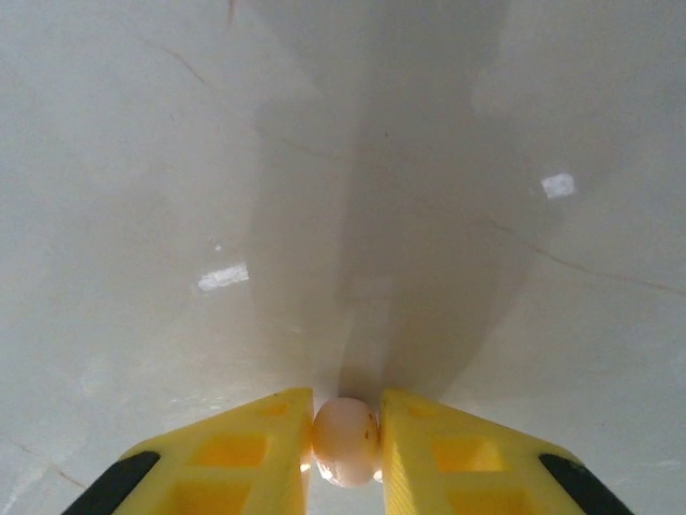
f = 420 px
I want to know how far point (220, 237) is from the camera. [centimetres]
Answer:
7.6
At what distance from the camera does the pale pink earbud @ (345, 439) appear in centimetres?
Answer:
8.5
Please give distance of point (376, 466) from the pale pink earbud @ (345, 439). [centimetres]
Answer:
1.0
